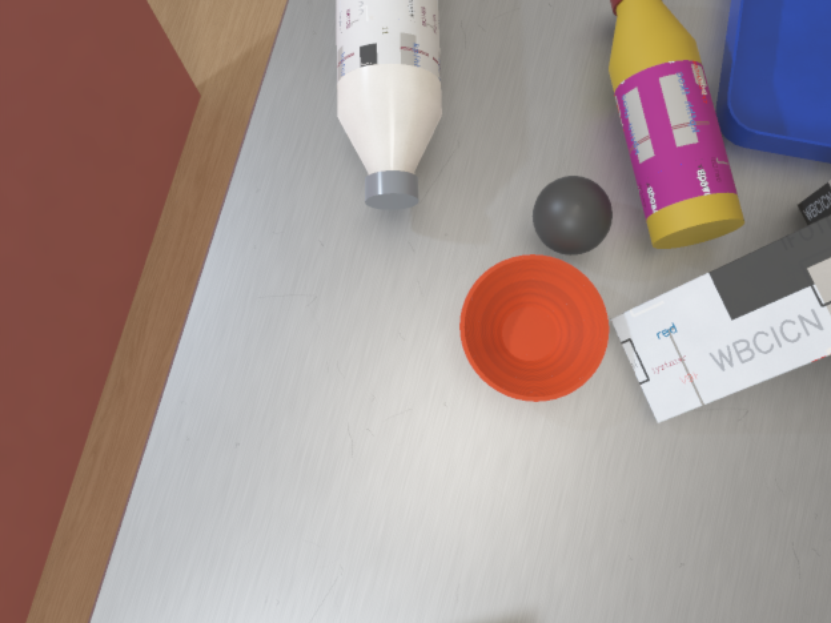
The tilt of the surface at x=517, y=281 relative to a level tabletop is 44 degrees.
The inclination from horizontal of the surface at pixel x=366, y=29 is 21 degrees.
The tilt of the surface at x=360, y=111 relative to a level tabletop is 44 degrees.
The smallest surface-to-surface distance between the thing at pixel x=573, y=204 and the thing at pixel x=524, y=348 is 0.5cm.
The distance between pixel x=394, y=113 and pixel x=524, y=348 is 14.9cm.
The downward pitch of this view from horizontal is 79 degrees.
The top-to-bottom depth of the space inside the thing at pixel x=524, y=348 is 2.2cm.
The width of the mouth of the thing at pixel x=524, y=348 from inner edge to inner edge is 7.7cm.
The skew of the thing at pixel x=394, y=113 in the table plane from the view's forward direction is 0 degrees.
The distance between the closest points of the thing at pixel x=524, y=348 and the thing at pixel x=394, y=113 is 5.4cm.
